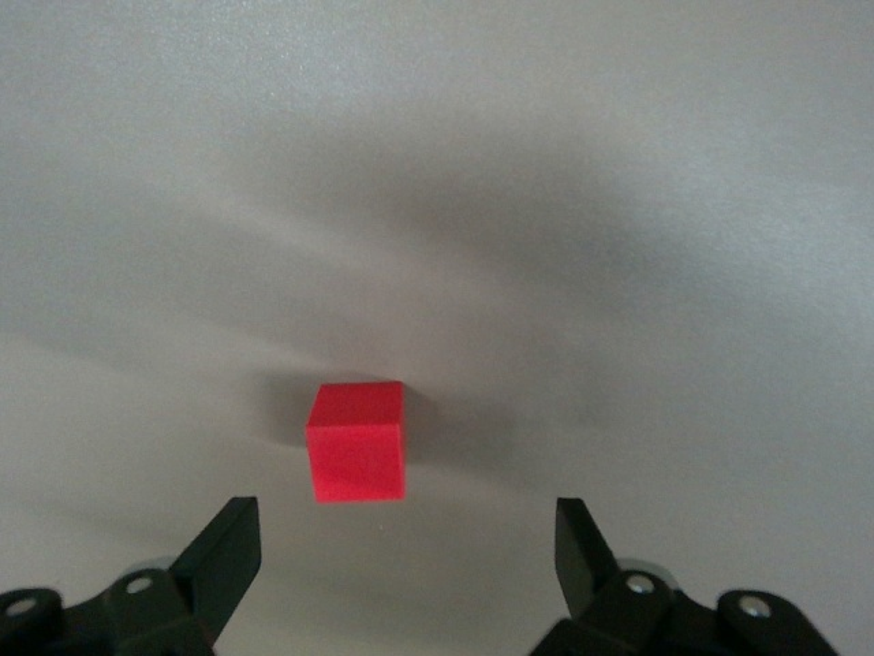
In reality, the red cube is 3.6 cm wide.
The distance from the camera to the red cube comes out to 19.6 cm.
